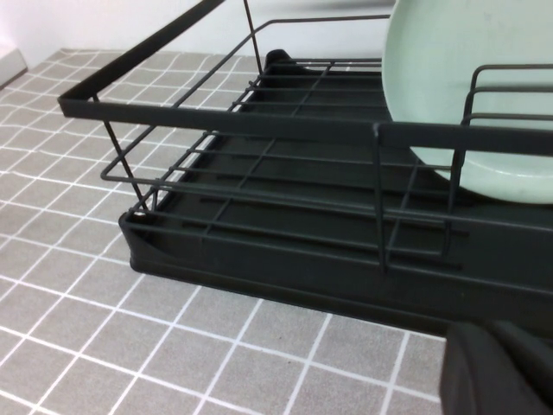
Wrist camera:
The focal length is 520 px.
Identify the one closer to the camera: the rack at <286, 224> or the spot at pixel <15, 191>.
The rack at <286, 224>.

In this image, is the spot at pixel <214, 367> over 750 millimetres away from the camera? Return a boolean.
False

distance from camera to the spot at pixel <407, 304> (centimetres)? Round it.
Around 30 centimetres.

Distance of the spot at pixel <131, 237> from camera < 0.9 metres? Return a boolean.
True

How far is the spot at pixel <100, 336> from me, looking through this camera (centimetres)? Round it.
Around 35 centimetres.

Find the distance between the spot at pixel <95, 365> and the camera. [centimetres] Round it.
Around 33 centimetres.

